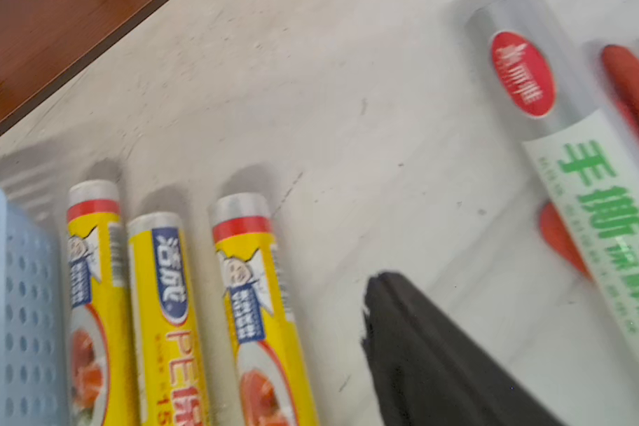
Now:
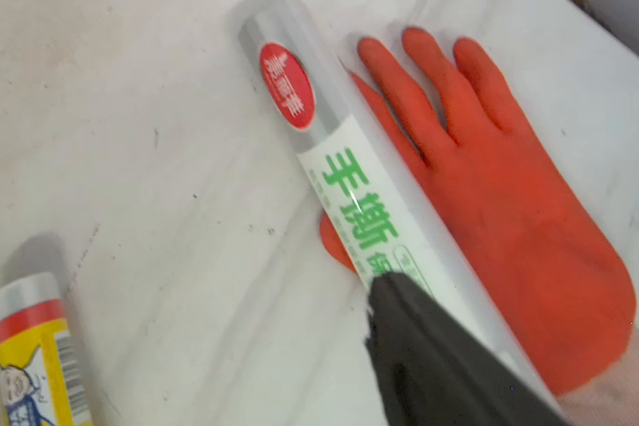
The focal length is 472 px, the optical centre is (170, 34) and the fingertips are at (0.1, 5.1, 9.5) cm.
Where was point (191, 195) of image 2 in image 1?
[397, 164]
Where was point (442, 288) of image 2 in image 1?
out of view
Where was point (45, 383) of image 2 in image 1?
[264, 278]
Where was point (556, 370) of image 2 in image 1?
out of view
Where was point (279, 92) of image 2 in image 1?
[511, 79]
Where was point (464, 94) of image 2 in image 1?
out of view
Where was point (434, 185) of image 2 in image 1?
out of view
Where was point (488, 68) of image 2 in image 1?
out of view
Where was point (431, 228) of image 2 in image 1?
out of view
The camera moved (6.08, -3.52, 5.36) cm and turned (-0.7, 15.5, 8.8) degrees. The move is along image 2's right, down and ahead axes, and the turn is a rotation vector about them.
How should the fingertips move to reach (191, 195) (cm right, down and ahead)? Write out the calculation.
Match in image 1: (397, 164)
Lens distortion: small
With the camera's turn undone = (397, 164) rotated by (0.7, -15.5, -8.8) degrees = (269, 123)
Parallax in x = 269 − 191 = 78 px
Pixels from centre = 269 − 170 = 99 px
Depth = (focal length × move right − pixels from centre × move ahead) / parallax = (472 × 6.08 − 99 × 5.36) / 78 = (2869.76 − 530.64) / 78 = 2339.12 / 78 = 30.0 cm
Right of the camera ≈ 1.4 cm
Down from the camera ≈ 9.6 cm
From the fingertips = (right, down, depth) − fingertips = (1.4, 9.6, 30.0) − (0.1, 5.1, 9.5) = (1.3, 4.5, 20.5) cm
Would the fingertips close on that exact spot? no
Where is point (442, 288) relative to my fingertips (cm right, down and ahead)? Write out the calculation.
Match in image 1: out of view, so can't triangulate
Depth ≈ 20.9 cm
Right of the camera ≈ 12.1 cm
Down from the camera ≈ 10.5 cm
From the fingertips = (right, down, depth) − fingertips = (12.1, 10.5, 20.9) − (0.1, 5.1, 9.5) = (12.0, 5.4, 11.4) cm
Would the fingertips close on that exact spot? no
